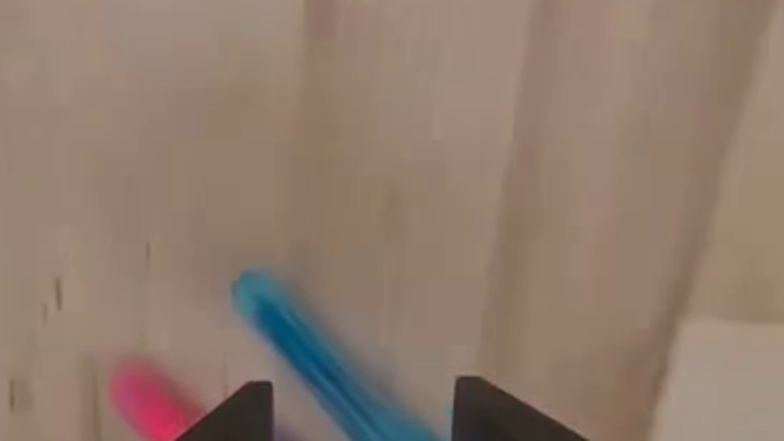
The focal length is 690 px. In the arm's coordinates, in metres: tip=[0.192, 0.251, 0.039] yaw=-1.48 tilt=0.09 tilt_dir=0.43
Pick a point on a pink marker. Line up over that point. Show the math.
Pink marker: at (154, 410)
Spot straight below the gripper: (357, 313)
Gap right in the image ~ -0.047 m
Gap up in the image ~ -0.023 m
Image right, in the arm's axes = (cos(yaw), sin(yaw)) = (cos(-1.48), sin(-1.48)) = (0.091, -0.996)
Image up, in the arm's axes = (-sin(yaw), cos(yaw)) = (0.996, 0.091)
Move = gap right * image right + gap up * image up = -0.047 * (0.091, -0.996) + (-0.023) * (0.996, 0.091) = (-0.027, 0.045) m
New position = tip + move = (0.192, 0.251) + (-0.027, 0.045) = (0.165, 0.296) m
Length of the move = sqrt((-0.027)**2 + 0.045**2) = 0.052 m
Lined up to begin with (within 0.02 m)? 0.052 >= 0.02, so no
